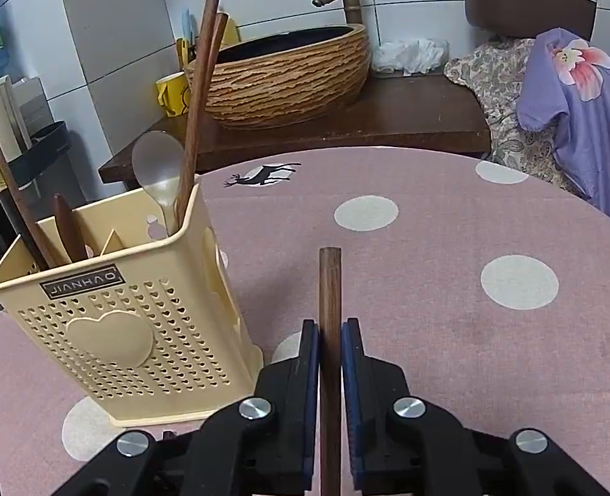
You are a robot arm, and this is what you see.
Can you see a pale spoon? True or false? true
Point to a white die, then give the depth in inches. not found
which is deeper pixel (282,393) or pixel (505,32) pixel (505,32)
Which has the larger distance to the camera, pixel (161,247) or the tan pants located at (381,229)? tan pants not visible
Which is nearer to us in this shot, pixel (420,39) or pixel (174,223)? pixel (174,223)
